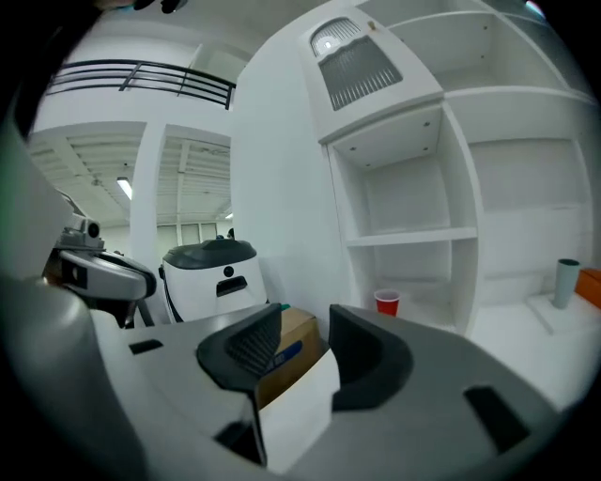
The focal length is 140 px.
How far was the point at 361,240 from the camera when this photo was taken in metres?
0.301

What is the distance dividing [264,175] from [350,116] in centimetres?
82.4

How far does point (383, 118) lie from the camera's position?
0.215 m

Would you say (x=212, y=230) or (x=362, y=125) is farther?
(x=212, y=230)

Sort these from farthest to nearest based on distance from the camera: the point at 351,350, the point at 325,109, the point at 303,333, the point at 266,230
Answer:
1. the point at 266,230
2. the point at 303,333
3. the point at 325,109
4. the point at 351,350

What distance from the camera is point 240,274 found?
68.4 cm

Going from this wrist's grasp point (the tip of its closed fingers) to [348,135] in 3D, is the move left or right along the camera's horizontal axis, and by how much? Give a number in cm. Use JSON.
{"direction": "right", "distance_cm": 11.2}

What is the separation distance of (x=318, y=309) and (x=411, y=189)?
2.210ft

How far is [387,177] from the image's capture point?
1.387 ft

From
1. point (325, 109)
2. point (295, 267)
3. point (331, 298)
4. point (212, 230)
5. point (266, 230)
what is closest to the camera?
point (325, 109)

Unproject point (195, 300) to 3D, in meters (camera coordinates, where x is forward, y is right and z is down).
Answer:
(0.515, -0.477, 0.277)

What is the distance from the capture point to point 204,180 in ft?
8.665

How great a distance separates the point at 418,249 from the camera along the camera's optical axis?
38.5cm

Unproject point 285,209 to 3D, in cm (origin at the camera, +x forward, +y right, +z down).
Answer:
(81.9, -10.5, -16.5)

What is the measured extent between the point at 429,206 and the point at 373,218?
0.191 metres

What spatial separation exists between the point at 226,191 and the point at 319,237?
3695mm

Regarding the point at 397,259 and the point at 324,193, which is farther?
the point at 324,193

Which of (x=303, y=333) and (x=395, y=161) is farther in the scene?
(x=303, y=333)

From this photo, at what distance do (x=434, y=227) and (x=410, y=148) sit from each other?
0.245m

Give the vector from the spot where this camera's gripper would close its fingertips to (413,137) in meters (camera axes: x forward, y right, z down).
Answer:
(0.142, 0.275, -0.296)

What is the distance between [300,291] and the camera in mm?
780

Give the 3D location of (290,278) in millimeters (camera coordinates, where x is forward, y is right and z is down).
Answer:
(832, -73, 244)

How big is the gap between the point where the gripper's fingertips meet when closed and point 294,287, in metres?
0.752

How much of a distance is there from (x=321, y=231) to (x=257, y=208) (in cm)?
61.7

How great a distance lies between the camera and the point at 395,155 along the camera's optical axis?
1.123ft

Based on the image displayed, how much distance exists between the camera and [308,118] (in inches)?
24.66

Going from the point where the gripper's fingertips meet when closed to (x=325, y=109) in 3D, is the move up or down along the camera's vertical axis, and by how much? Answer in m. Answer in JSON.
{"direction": "up", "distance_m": 0.377}
